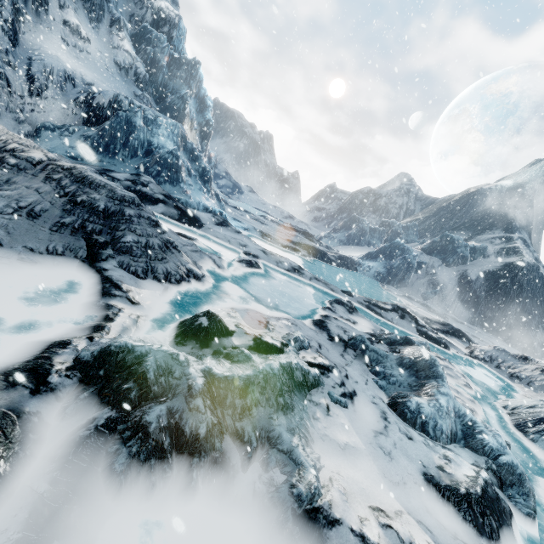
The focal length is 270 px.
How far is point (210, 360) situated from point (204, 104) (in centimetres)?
4173

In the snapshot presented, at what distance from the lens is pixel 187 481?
2947 millimetres

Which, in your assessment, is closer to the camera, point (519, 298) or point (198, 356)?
point (198, 356)

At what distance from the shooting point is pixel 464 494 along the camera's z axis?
4309 mm

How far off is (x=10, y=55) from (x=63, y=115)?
3751 mm

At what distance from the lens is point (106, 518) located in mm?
2484

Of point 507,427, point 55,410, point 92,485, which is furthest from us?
point 507,427

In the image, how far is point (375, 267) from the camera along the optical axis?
35.8 m

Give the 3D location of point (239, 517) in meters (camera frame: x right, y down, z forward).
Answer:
(-0.36, 2.68, 2.97)

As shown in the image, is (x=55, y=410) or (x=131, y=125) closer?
(x=55, y=410)

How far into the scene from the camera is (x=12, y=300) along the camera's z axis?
171 inches

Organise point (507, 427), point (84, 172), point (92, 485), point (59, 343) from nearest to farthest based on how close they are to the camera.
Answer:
1. point (92, 485)
2. point (59, 343)
3. point (84, 172)
4. point (507, 427)

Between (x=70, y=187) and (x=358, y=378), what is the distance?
890cm

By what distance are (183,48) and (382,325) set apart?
41396 millimetres

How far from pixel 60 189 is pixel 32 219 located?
1460 mm

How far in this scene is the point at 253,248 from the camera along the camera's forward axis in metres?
15.4

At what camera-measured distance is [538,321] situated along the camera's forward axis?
3241 centimetres

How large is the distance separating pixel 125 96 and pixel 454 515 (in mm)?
25387

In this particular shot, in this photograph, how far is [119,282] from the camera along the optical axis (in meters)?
5.68

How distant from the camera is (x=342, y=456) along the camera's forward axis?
424 centimetres

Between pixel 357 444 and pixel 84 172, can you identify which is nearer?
pixel 357 444

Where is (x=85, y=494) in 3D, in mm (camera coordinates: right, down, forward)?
(-1714, 2041, 2498)

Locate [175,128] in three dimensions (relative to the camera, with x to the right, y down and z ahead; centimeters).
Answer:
(-751, -1116, 2119)
